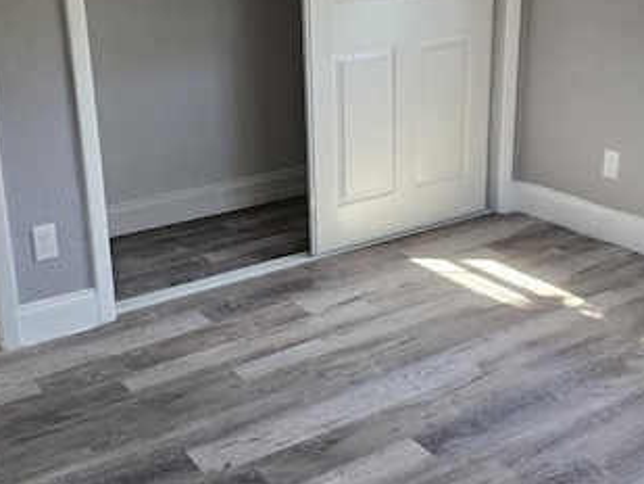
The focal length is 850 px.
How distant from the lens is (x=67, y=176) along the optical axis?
9.37ft

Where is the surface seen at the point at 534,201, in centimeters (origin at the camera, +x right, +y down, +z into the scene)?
(99, -19, 394)

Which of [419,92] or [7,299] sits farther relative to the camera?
[419,92]

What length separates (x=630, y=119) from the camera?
3.43 metres

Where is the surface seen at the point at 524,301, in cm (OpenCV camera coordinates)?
(74, 21, 314)

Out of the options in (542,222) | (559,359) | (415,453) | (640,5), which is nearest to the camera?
(415,453)

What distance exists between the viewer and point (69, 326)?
299 centimetres

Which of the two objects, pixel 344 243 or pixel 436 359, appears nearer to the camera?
pixel 436 359

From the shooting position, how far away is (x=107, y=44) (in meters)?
3.66

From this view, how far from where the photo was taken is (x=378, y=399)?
2.55m

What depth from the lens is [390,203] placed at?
3704 millimetres

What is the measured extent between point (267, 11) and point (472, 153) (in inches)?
46.8

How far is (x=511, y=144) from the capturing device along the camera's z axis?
3.93m

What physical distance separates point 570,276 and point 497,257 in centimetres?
32

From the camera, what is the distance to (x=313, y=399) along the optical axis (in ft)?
8.40

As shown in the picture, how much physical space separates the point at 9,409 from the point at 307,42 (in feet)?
5.52

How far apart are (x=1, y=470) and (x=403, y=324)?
1371mm

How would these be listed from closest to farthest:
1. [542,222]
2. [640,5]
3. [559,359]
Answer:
1. [559,359]
2. [640,5]
3. [542,222]

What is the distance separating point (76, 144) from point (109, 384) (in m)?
0.80

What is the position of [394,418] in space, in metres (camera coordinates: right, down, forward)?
(0.21, 0.50, 2.46)

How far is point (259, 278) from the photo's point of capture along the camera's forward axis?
3393mm

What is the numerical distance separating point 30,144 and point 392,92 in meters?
1.50

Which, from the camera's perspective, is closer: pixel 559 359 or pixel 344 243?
pixel 559 359
